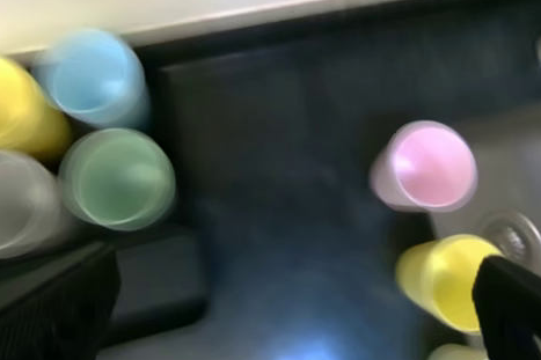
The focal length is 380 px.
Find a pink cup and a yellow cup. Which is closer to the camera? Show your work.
Pink cup: at (422, 173), depth ~ 37.4 cm
Yellow cup: at (438, 266), depth ~ 32.6 cm
Depths: 32.6 < 37.4
Answer: yellow cup
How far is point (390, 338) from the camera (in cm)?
37.1
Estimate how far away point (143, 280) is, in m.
0.357
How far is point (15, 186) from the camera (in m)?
0.294
